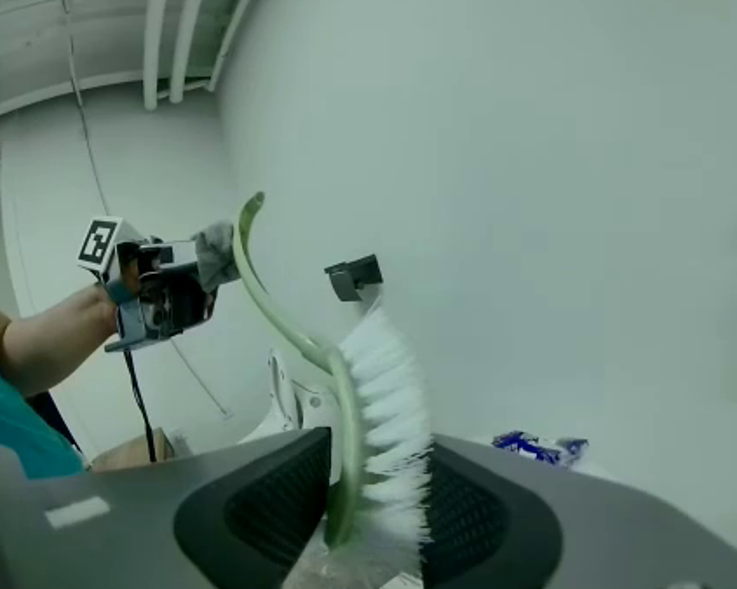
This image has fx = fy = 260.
* **proximity winner the surface at 312,305 vs the surface at 220,359:** surface at 312,305
* **farther from viewpoint the surface at 251,396 vs the surface at 321,89:** surface at 251,396
* **camera-to-surface at 234,379 distance (feet):** 5
* **estimated 3D distance, the surface at 251,396 to the surface at 312,305 (feet):** 3
* **the surface at 328,403 depth estimate (feet):** 4
* **the surface at 171,375 depth estimate (feet):** 4
